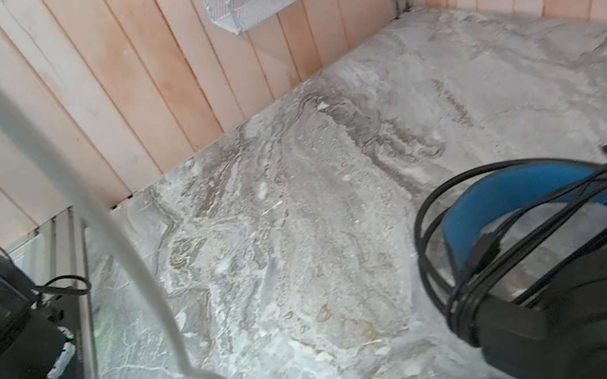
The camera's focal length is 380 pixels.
Is the spot at pixel <357, 77> in front of the spot at pixel <262, 94>, as seen from the camera? (Y/N)

Y.

Do you think the spot at pixel <134, 155> or the spot at pixel <547, 337> is closer to the camera? Tell me briefly.

Looks like the spot at pixel <547, 337>.

Which one is farther, camera-wise: the spot at pixel <517, 371> or the spot at pixel <574, 55>? Answer in a sentence.

The spot at pixel <574, 55> is further.

Compute the depth of the spot at pixel <52, 0> in camera coordinates. Give it in mm. Tell me briefly.

About 539mm.

Judging from the image, how far is the spot at pixel <262, 94> from the spot at pixel <357, 77>, in mm? Tell me briefly.

Best guess: 213mm.

Give the 3D distance separating the spot at pixel <52, 0> and the spot at pixel <134, 155>. Give it in mm. Tell me briefly.

Roughly 246mm.

Compute the norm of the vector from the spot at pixel <547, 337> to the spot at pixel <574, 55>. Give it in mm. Tell me briefly.

About 403mm apart.

